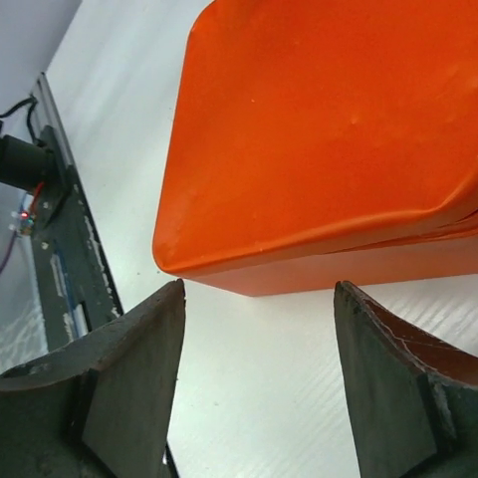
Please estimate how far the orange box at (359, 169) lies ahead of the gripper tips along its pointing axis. 0.035 m.
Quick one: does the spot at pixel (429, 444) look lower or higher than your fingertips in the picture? Lower.
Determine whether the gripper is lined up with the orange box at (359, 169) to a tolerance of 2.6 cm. No.
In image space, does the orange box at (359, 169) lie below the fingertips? No.
